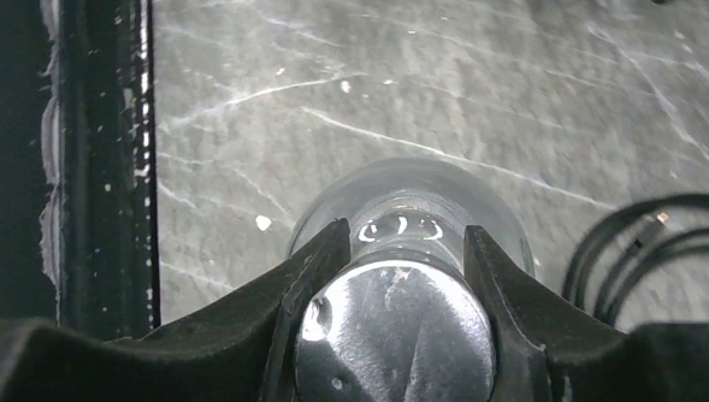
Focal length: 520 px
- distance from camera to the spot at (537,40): 0.33 m
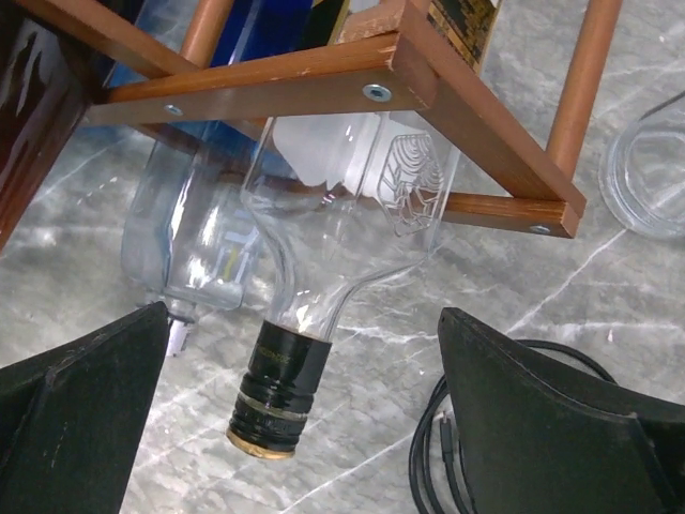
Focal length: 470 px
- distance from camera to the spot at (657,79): 0.36 m
